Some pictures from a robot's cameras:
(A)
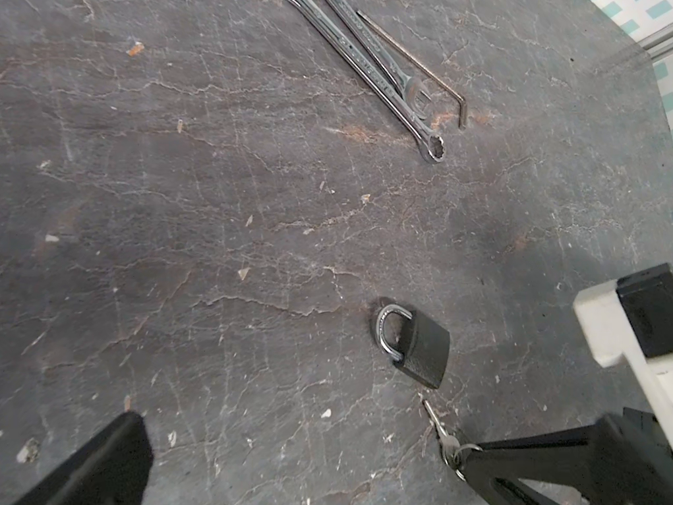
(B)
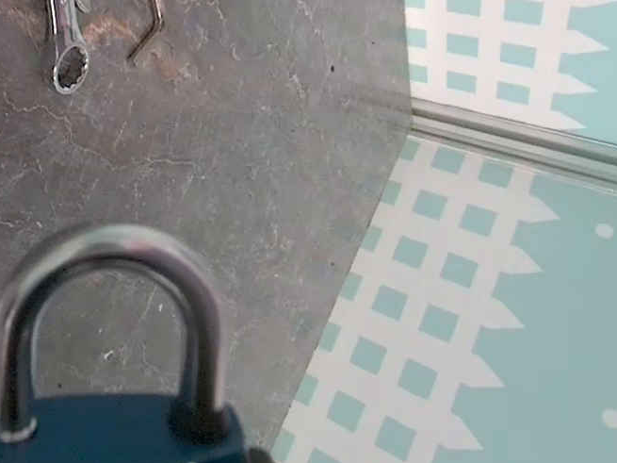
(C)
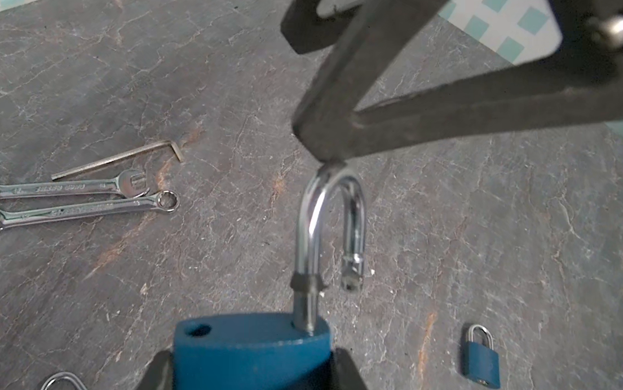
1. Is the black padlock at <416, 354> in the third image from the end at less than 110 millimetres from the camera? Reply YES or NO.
NO.
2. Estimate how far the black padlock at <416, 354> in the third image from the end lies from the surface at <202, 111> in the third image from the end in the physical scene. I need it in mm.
Estimated: 171 millimetres.
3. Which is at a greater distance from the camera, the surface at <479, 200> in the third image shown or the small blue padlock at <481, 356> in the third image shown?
I'd go with the surface at <479, 200> in the third image shown.
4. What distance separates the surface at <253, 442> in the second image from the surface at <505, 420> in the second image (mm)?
Estimated: 246 millimetres.
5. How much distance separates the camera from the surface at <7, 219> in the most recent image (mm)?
I'd say 270 millimetres.
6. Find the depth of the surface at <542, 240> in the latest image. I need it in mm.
Roughly 433 millimetres.
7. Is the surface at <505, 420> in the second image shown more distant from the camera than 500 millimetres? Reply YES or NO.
YES.
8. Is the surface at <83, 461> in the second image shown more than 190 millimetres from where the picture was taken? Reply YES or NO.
NO.
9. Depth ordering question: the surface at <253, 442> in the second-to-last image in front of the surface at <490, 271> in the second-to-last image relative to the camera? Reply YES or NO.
YES.
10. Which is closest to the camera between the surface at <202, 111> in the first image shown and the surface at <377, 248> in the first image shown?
Closer: the surface at <202, 111> in the first image shown
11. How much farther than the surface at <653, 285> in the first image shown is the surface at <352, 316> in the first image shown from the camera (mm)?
Around 73 millimetres, I think.
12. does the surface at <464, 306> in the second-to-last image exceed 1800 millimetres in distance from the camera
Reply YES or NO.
NO.
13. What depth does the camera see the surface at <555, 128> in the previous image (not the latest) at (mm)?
The depth is 799 millimetres.
